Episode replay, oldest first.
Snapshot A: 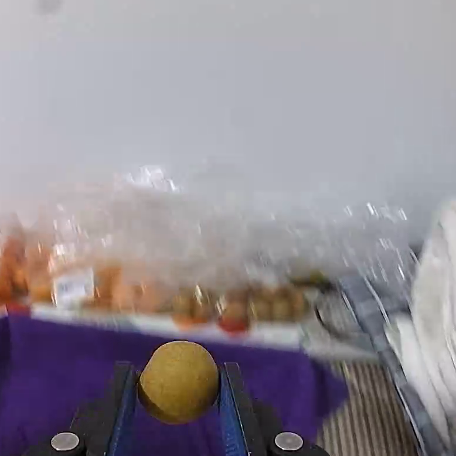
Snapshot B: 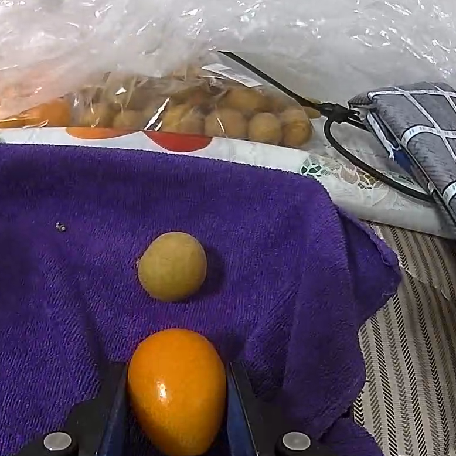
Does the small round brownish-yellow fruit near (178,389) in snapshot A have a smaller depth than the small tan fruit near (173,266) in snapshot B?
yes
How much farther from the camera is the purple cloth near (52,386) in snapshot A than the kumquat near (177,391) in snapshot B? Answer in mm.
231 millimetres
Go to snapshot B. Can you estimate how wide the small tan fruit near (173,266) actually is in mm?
approx. 27 millimetres
